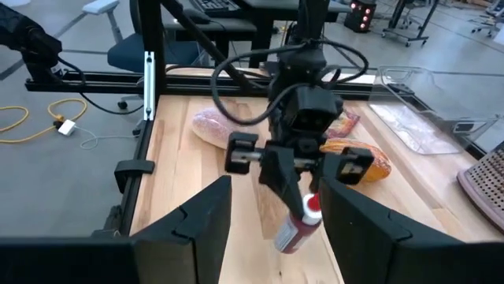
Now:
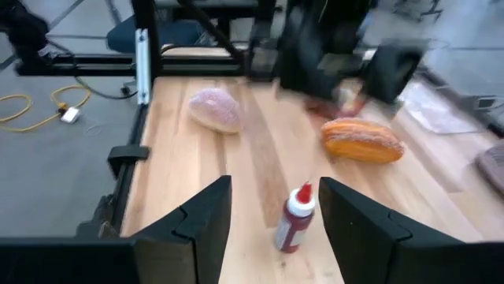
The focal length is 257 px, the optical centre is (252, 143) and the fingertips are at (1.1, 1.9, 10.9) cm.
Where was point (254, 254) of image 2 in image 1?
[252, 264]
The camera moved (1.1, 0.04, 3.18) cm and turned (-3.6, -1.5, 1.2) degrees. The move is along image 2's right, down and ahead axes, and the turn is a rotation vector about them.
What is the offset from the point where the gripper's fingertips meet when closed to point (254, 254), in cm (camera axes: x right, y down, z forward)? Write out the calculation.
In image 1: (252, 264)
Lens distortion: small
Corrected for the turn = (252, 264) rotated by (3.6, 1.5, -1.2) degrees = (261, 245)
Disparity in y = 245 − 254 = -9 px, too small to triangulate
Depth by eye ≈ 31.6 cm
Right of the camera = (x − centre x) × depth ÷ focal length = (254 − 252) × 31.6 ÷ 257 = 0.2 cm
Down from the camera = (y − centre y) × depth ÷ focal length = (254 − 143) × 31.6 ÷ 257 = 13.6 cm
From the fingertips = (right, down, depth) − fingertips = (0.2, 13.6, 31.6) − (1.1, 1.9, 10.9) = (-0.9, 11.7, 20.7) cm
Between the fingers? no
